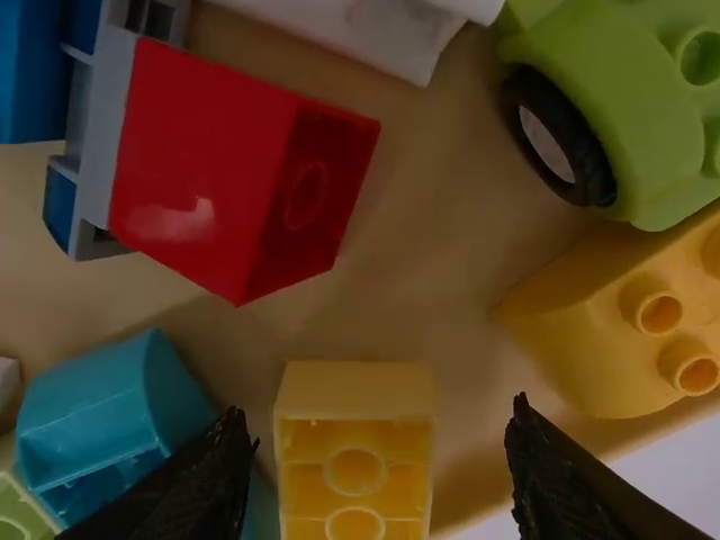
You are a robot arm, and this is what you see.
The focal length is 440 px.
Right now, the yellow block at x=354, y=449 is 0.6 cm from the gripper tips.
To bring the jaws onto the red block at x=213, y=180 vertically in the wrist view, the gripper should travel 5.6 cm up.
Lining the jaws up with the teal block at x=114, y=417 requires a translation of 5.2 cm to the left and 0.8 cm up.
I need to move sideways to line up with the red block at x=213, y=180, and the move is 2.4 cm to the left.
